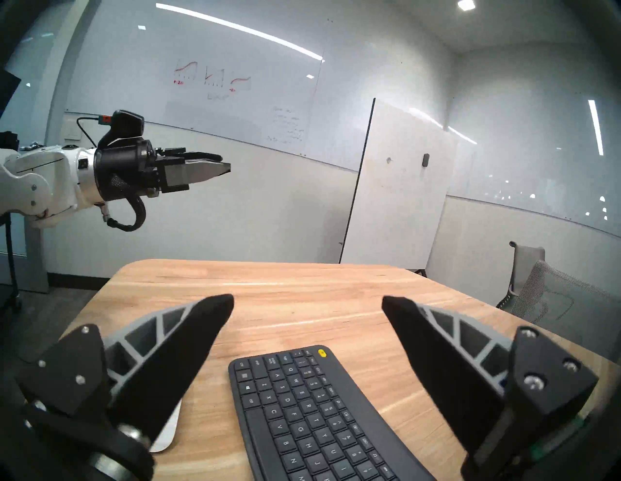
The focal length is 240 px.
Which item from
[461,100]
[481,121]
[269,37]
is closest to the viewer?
[269,37]

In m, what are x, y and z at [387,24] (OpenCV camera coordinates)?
(0.805, -2.097, 2.007)

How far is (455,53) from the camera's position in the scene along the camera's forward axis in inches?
98.36

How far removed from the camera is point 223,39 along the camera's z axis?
4.918ft

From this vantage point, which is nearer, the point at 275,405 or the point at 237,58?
the point at 275,405

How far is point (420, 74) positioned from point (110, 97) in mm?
2909

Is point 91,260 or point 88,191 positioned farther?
point 91,260

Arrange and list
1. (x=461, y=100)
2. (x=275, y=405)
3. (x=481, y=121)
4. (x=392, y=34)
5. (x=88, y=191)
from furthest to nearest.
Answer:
(x=461, y=100), (x=481, y=121), (x=392, y=34), (x=88, y=191), (x=275, y=405)

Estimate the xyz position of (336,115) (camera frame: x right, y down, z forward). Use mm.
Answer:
(256, -1054, 2029)

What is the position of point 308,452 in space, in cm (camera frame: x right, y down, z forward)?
(0.1, 18.9, 17.5)

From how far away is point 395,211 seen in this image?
7.316 ft

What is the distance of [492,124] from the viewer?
2202 millimetres

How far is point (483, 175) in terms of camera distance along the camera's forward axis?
229.6 cm

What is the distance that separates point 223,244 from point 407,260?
1.863m

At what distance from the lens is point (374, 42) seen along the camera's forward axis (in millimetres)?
2000

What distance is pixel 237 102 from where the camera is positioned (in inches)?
65.79

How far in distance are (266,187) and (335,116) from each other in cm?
87.8

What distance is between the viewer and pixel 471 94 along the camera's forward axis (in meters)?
2.411

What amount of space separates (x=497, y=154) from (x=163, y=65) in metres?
3.092

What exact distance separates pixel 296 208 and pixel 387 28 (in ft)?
6.652

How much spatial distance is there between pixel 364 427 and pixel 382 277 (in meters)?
0.598

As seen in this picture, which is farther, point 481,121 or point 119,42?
point 481,121

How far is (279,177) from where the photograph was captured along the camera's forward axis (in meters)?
1.949
